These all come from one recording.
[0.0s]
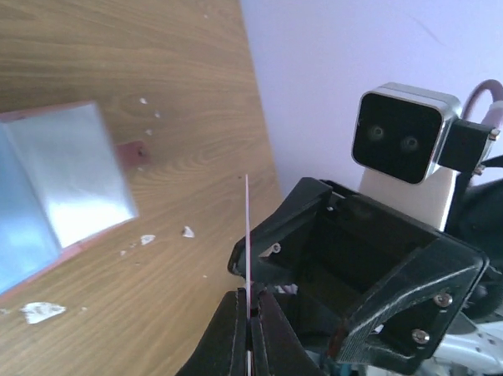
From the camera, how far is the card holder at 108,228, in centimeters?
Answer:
The range from the camera to the card holder at 108,228 is 24.8 centimeters.
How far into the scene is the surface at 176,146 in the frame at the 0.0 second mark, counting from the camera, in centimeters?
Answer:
Judging by eye, the surface at 176,146 in the frame at the 0.0 second mark is 37.1 centimeters from the camera.
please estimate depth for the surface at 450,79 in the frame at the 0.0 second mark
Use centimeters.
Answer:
From where the picture was taken, the surface at 450,79 in the frame at the 0.0 second mark is about 56.4 centimeters away.
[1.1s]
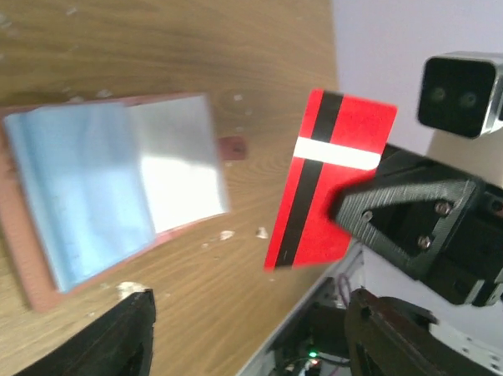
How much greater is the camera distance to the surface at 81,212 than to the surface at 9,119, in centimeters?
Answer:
Compared with the surface at 9,119, the surface at 81,212 is farther from the lens by 2.8 centimeters.
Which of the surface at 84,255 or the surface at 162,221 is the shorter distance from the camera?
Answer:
In the depth comparison of the surface at 84,255 and the surface at 162,221, the closer one is the surface at 84,255.
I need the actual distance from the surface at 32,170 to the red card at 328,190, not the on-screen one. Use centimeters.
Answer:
distance from the surface at 32,170 to the red card at 328,190 is roughly 14.4 centimeters
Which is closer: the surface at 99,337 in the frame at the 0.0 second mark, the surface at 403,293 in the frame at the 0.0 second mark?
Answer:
Of the surface at 99,337 in the frame at the 0.0 second mark and the surface at 403,293 in the frame at the 0.0 second mark, the one in front from the camera's view is the surface at 403,293 in the frame at the 0.0 second mark.
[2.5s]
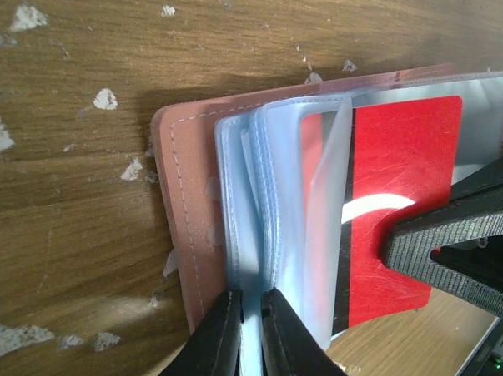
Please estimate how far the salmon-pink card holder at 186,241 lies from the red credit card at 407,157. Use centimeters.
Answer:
Going straight from the salmon-pink card holder at 186,241 to the red credit card at 407,157 covers 7.3 centimeters.
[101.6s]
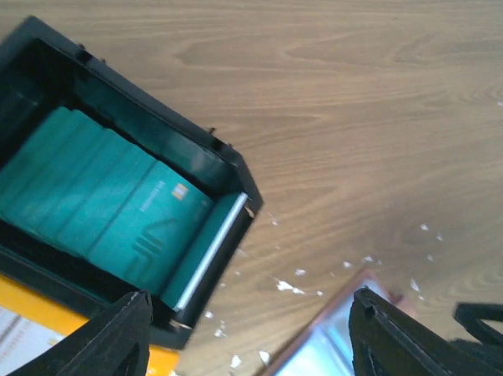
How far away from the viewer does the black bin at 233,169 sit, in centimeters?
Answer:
From the viewpoint of this photo, the black bin at 233,169 is 20.5 centimeters away.
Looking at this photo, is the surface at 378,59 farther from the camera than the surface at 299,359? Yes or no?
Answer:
yes
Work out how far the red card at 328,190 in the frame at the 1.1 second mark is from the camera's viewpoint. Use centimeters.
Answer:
Seen from the camera, the red card at 328,190 in the frame at the 1.1 second mark lies at a depth of 15.2 centimeters.
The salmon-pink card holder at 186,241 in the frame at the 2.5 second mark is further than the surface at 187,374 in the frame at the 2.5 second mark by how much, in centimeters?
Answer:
Along the viewing axis, the salmon-pink card holder at 186,241 in the frame at the 2.5 second mark lies beyond the surface at 187,374 in the frame at the 2.5 second mark by 2.9 centimeters.
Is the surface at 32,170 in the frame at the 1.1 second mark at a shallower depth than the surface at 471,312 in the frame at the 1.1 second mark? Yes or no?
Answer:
yes
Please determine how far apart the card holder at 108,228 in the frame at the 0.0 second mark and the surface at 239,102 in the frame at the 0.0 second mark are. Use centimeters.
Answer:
The distance separating the card holder at 108,228 in the frame at the 0.0 second mark and the surface at 239,102 in the frame at the 0.0 second mark is roughly 36.1 centimeters.
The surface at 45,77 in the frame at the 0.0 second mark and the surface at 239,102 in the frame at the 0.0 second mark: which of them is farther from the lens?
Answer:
From the camera's viewpoint, the farther of the surface at 45,77 in the frame at the 0.0 second mark and the surface at 239,102 in the frame at the 0.0 second mark is the surface at 239,102 in the frame at the 0.0 second mark.
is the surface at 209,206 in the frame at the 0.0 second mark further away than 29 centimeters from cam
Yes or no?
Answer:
yes
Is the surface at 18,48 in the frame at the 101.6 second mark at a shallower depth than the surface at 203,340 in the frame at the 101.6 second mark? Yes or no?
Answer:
yes
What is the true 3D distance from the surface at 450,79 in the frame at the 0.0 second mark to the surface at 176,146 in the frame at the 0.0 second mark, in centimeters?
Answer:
The actual distance between the surface at 450,79 in the frame at the 0.0 second mark and the surface at 176,146 in the frame at the 0.0 second mark is close to 48.8 centimeters.
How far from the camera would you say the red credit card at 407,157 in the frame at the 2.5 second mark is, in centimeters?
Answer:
The estimated depth of the red credit card at 407,157 in the frame at the 2.5 second mark from the camera is 10.3 centimeters.
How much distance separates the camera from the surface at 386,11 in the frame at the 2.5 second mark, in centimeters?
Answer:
The picture puts the surface at 386,11 in the frame at the 2.5 second mark at a depth of 12.6 centimeters.
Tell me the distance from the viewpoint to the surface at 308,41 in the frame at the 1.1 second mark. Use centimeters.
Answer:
The distance between the camera and the surface at 308,41 in the frame at the 1.1 second mark comes out to 49.8 centimeters.
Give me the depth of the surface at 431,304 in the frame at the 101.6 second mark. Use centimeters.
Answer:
The camera is separated from the surface at 431,304 in the frame at the 101.6 second mark by 32.5 centimeters.
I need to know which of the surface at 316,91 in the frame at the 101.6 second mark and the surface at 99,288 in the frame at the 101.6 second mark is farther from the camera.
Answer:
Between the surface at 99,288 in the frame at the 101.6 second mark and the surface at 316,91 in the frame at the 101.6 second mark, the one that lies farther from the camera is the surface at 316,91 in the frame at the 101.6 second mark.
